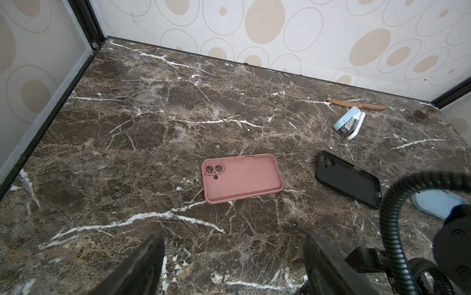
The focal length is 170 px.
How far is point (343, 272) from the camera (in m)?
0.065
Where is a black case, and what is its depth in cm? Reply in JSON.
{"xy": [347, 178], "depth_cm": 35.9}
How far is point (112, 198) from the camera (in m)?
0.252
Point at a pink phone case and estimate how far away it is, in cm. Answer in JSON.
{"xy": [241, 177], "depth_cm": 31.0}
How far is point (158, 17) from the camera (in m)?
0.419
